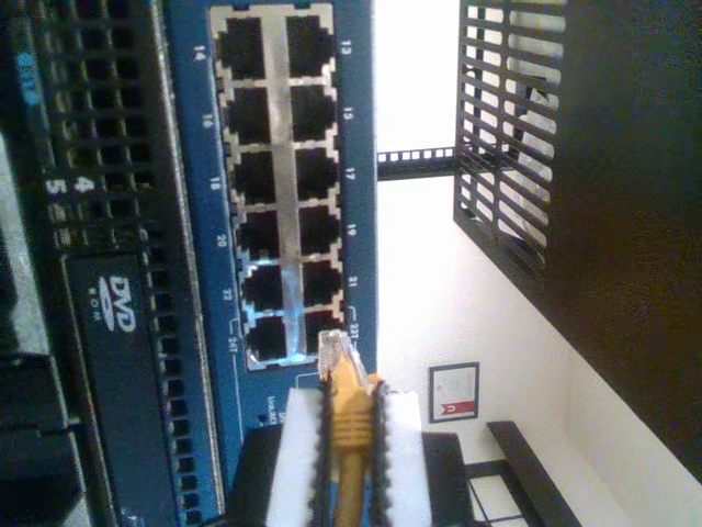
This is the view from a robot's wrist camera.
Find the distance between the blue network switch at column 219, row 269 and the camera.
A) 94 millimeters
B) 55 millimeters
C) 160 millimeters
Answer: C
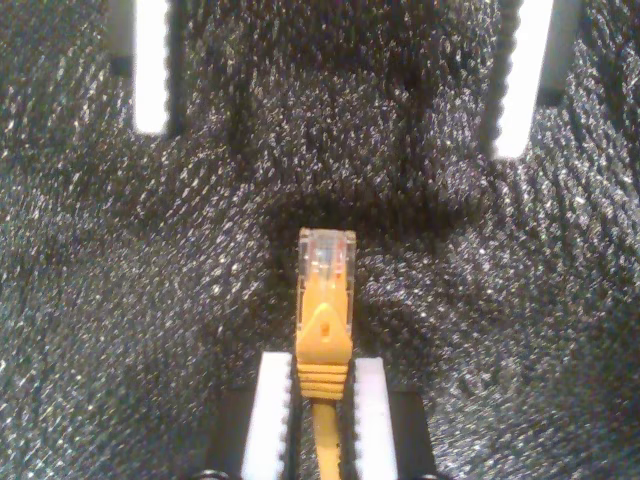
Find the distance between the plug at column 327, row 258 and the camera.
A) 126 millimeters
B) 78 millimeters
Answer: A
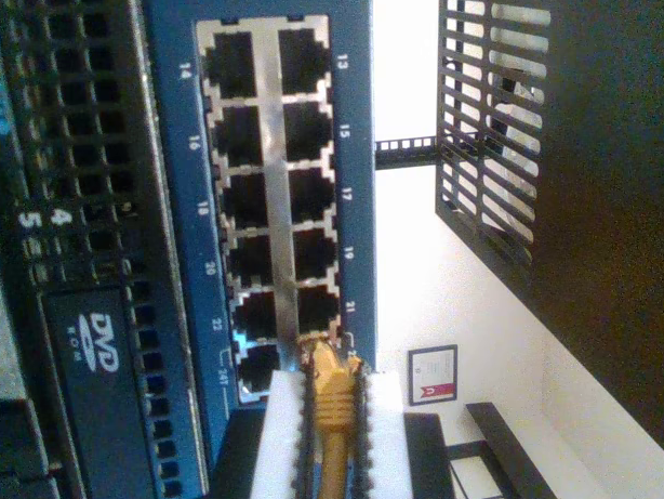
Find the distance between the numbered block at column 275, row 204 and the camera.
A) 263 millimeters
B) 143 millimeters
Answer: B
